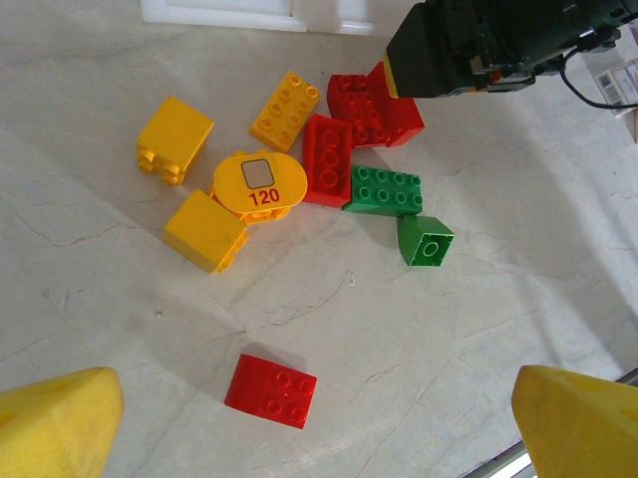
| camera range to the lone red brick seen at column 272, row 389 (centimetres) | 24 |
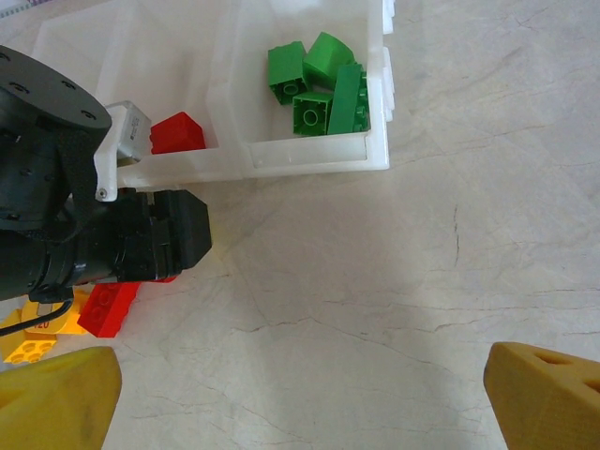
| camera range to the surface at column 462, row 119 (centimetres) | 29 |
